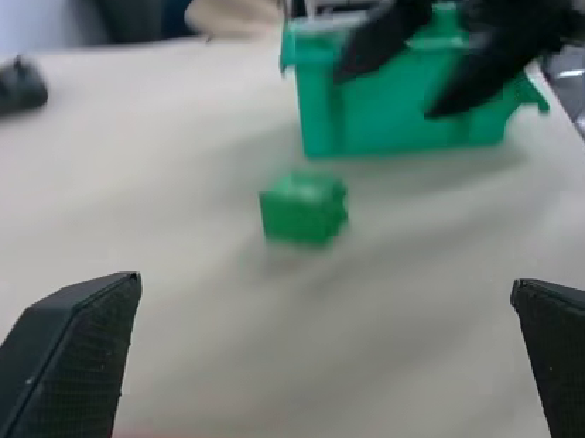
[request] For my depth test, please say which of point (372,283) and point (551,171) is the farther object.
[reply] Point (551,171)
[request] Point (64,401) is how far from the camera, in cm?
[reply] 6.7 centimetres
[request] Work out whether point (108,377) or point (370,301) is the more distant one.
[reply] Point (370,301)
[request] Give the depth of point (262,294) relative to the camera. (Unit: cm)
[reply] 27.9 centimetres
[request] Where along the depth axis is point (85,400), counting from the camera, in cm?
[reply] 7.3 centimetres
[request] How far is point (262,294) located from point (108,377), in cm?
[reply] 19.6 centimetres
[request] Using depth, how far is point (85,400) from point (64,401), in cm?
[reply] 0.7 centimetres
